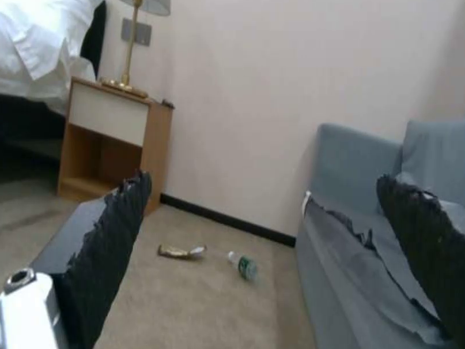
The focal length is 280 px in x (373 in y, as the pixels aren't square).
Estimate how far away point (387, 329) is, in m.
0.448
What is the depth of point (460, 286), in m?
0.083
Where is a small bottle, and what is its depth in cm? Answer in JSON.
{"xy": [245, 265], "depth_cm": 117.0}
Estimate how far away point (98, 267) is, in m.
0.076
